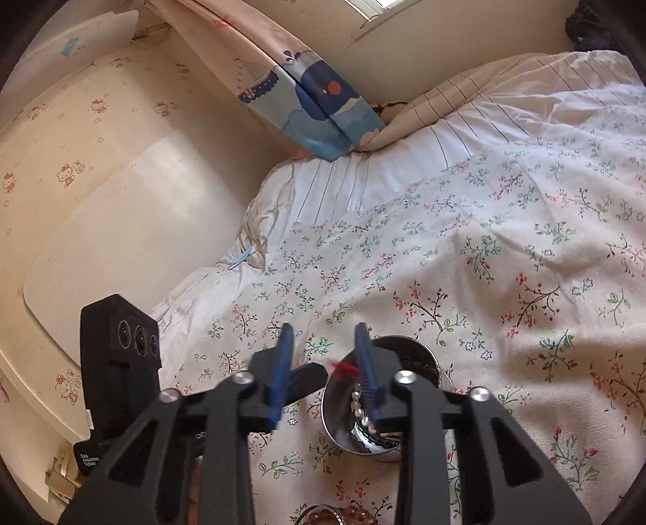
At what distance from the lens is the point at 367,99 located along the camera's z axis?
0.816m

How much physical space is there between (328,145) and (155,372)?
33.97 inches

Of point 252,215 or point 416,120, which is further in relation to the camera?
point 252,215

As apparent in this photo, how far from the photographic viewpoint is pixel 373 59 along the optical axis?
0.675 meters

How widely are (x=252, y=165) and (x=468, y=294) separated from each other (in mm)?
1076

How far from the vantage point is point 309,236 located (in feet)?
2.083

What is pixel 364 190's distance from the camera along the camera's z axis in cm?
63.2

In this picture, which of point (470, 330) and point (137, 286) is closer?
point (470, 330)

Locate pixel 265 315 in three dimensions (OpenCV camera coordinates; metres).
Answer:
(-0.116, 0.087, 0.474)

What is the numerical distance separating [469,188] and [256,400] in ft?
1.270

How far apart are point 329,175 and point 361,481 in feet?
2.534

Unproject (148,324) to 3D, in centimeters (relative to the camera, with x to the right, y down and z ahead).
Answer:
(-13.5, 4.1, 15.3)

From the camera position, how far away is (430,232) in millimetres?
308

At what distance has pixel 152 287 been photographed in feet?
2.222

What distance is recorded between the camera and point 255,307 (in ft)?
1.589

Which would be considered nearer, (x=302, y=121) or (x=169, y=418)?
(x=169, y=418)

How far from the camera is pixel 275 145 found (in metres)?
1.146

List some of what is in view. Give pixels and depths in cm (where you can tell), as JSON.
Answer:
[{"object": "red cord bracelet", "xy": [343, 368]}, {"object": "steel bowl", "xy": [338, 412], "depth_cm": 18.1}]
